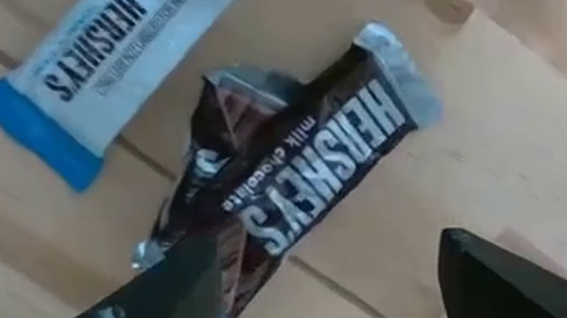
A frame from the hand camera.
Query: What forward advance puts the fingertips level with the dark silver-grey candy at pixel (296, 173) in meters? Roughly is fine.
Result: 0.03 meters
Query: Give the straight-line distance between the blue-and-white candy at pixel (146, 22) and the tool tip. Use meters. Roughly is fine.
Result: 0.07 meters
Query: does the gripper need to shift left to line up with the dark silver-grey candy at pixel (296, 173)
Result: yes
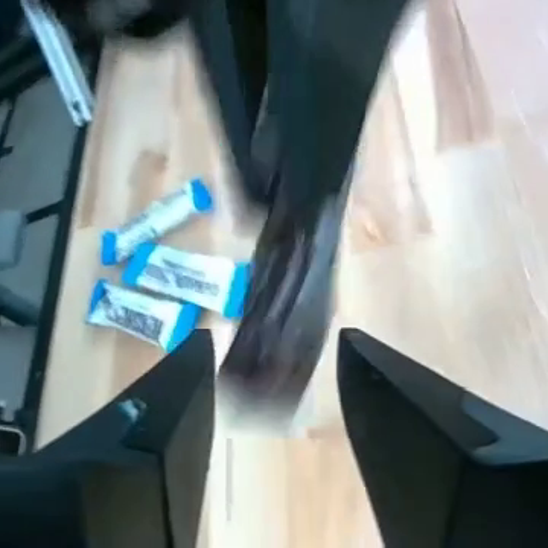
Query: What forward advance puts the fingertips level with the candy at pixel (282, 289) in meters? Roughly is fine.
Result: 0.01 meters
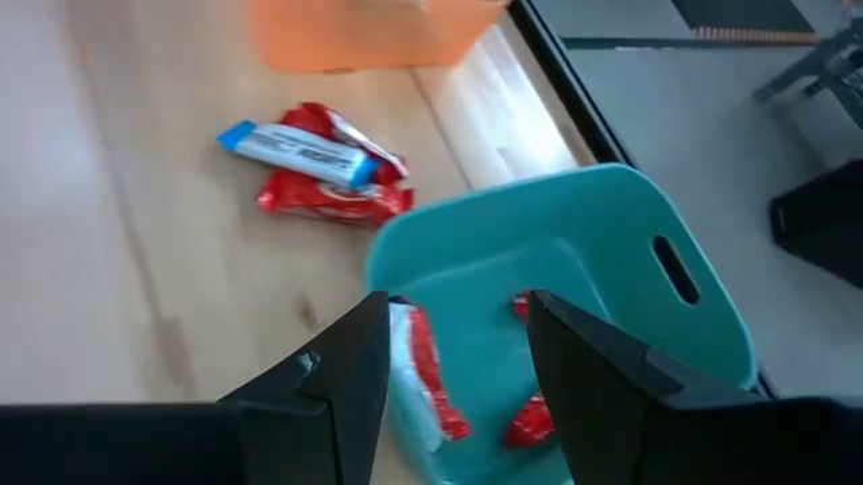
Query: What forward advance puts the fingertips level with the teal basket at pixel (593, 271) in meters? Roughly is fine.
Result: 0.19 meters
